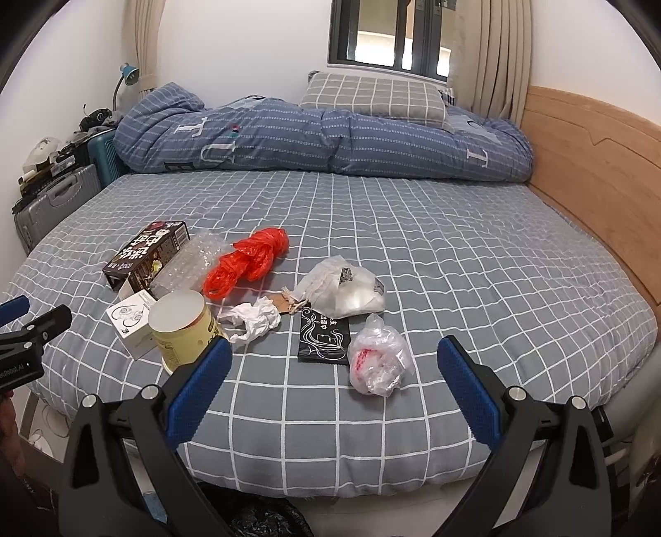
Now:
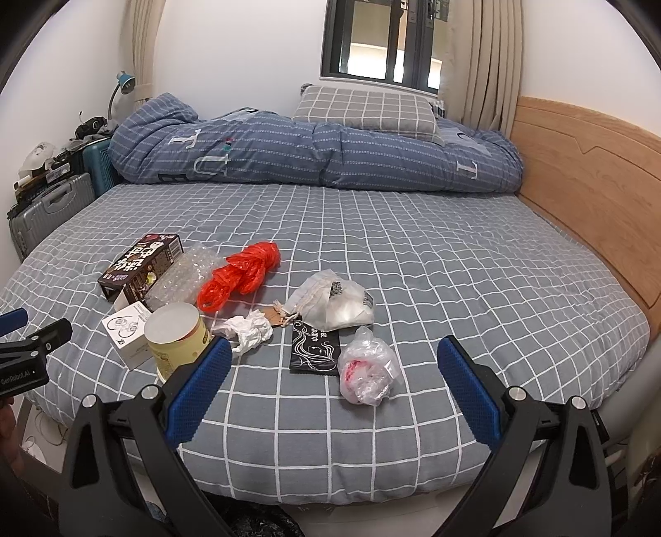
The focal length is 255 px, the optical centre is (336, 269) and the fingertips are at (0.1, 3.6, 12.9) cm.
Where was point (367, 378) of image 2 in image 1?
[378, 368]
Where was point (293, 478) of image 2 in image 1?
[299, 470]
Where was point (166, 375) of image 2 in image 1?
[171, 364]
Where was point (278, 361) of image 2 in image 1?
[286, 349]
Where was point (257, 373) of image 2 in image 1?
[265, 362]
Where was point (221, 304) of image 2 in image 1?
[228, 291]
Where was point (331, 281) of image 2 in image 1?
[340, 267]
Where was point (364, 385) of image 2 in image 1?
[374, 375]
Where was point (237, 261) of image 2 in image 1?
[244, 247]
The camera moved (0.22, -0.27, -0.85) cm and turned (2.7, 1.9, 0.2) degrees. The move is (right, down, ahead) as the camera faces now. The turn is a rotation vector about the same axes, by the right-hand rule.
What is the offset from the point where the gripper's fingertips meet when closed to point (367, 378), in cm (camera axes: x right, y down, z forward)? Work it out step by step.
Same point in image 1: (378, 368)
Lens distortion: small
Without the rotation = (378, 368) rotated by (-2.7, -1.9, -0.2) degrees = (370, 381)
Shift in x = 370 - 367 = 3 px, too small to triangulate
Depth: about 21.2 cm
Right of the camera: about 2.8 cm
Down from the camera: about 9.8 cm
Offset = (right, down, depth) - fingertips = (2.8, 9.8, 21.2) - (0.1, 3.6, 12.9) = (2.7, 6.2, 8.3) cm
Between the fingers? no
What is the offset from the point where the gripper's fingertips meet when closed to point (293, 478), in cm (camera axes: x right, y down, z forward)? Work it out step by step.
Same point in image 1: (299, 470)
Lens distortion: too large to triangulate
Depth: about 17.1 cm
Right of the camera: about -4.0 cm
Down from the camera: about 18.9 cm
Offset = (right, down, depth) - fingertips = (-4.0, 18.9, 17.1) - (0.1, 3.6, 12.9) = (-4.1, 15.3, 4.2) cm
Between the fingers? no
